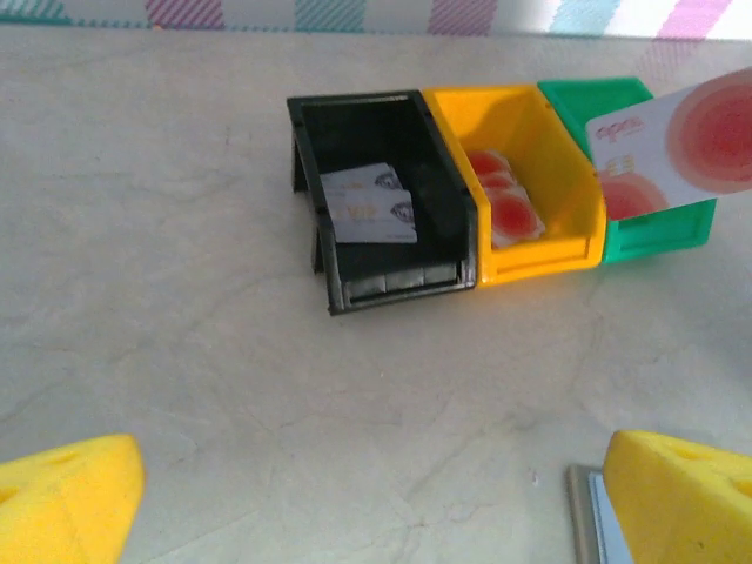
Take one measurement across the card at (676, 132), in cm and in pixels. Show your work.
Actual size: about 5.4 cm
Endpoints: (666, 95), (697, 201)
Size in pixels = sqrt((697 - 666)^2 + (201 - 95)^2) = 110 px
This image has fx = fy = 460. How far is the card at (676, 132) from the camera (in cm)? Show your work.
Distance = focal length * actual size / size in pixels = 460 * 5.4 / 110 = 22.6 cm
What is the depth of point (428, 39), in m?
0.598
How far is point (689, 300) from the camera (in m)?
0.430
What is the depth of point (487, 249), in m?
0.361
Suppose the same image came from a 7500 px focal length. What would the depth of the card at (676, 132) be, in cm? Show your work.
Distance = focal length * actual size / size in pixels = 7500 * 5.4 / 110 = 368.2 cm
